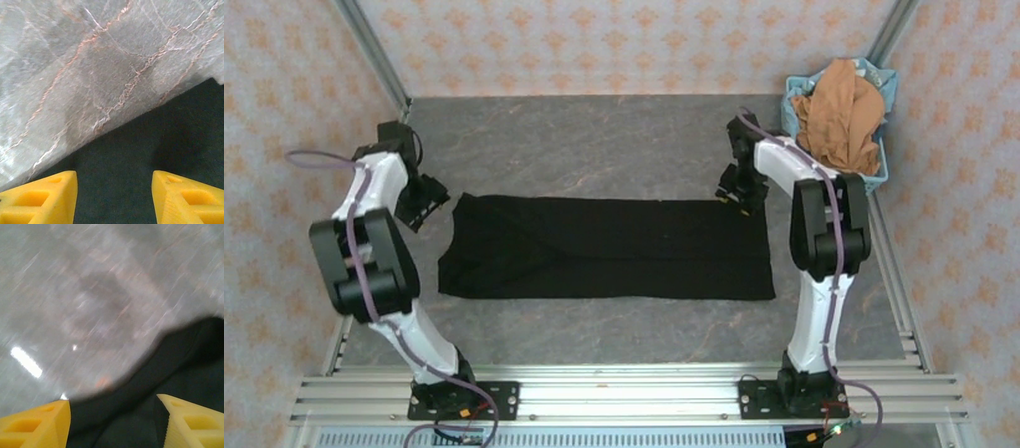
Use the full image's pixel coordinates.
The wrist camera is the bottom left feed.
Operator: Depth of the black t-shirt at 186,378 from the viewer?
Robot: 17.1 cm
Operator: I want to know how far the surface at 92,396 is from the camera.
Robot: 17.1 cm
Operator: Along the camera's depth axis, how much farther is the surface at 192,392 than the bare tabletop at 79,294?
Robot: 2.7 cm
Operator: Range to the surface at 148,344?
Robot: 16.2 cm
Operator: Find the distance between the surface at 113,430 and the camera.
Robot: 17.9 cm
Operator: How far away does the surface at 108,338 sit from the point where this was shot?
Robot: 15.8 cm
